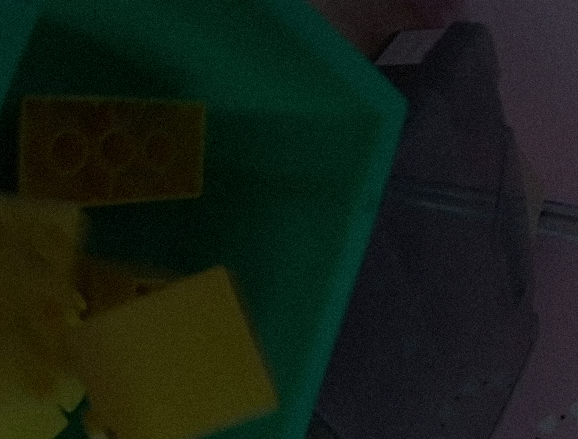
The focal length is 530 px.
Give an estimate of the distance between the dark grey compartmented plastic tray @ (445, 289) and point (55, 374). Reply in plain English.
The Euclidean distance from the dark grey compartmented plastic tray @ (445, 289) to point (55, 374) measures 0.190 metres.
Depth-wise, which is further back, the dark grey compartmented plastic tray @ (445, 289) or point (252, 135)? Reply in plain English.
Depth comparison of the dark grey compartmented plastic tray @ (445, 289) and point (252, 135): the farther is the dark grey compartmented plastic tray @ (445, 289).
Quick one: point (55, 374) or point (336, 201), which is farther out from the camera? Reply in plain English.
Measured from the camera, the farther of point (336, 201) and point (55, 374) is point (336, 201).
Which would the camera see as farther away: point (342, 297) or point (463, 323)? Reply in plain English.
Ranking point (342, 297) and point (463, 323) by depth, the farther comes out as point (463, 323).
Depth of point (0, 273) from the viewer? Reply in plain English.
By my estimate, point (0, 273) is 0.097 metres from the camera.
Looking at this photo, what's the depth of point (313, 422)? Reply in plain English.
The z-distance from the camera to point (313, 422) is 0.190 metres.
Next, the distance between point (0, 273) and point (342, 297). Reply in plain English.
Point (0, 273) and point (342, 297) sit about 0.093 metres from each other.
